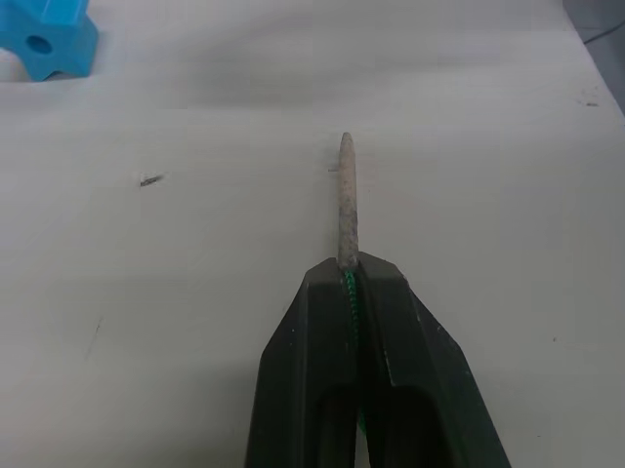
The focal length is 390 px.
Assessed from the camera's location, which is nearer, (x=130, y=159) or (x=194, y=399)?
(x=194, y=399)

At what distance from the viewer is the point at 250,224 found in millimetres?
114

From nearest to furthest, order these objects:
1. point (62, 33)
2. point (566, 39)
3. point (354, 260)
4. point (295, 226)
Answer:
point (354, 260), point (295, 226), point (62, 33), point (566, 39)

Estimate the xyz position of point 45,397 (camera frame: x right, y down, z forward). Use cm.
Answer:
(-6.5, 4.0, 9.1)

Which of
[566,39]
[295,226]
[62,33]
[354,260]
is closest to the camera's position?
[354,260]

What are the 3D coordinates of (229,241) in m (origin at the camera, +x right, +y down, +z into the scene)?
(-0.024, 0.003, 0.112)

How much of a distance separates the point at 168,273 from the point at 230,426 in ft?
0.144

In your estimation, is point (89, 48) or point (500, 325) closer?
point (500, 325)

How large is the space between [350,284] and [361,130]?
67 millimetres

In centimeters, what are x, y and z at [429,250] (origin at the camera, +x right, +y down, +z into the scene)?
(3.3, 0.5, 10.9)

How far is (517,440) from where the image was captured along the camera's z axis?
0.085 metres

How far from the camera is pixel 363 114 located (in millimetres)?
136

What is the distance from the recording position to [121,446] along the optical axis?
0.086 meters

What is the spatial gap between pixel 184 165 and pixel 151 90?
42 mm

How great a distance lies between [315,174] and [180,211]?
0.143 feet

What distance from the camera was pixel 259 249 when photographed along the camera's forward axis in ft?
0.360

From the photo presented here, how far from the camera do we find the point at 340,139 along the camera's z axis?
13.0cm

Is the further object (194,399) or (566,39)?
(566,39)

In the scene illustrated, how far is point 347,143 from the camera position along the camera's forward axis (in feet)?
0.415

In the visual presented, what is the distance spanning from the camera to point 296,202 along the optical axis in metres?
0.118

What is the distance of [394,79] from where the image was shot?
0.146 m

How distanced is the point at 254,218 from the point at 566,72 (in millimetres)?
135

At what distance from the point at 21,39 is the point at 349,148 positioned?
121 millimetres
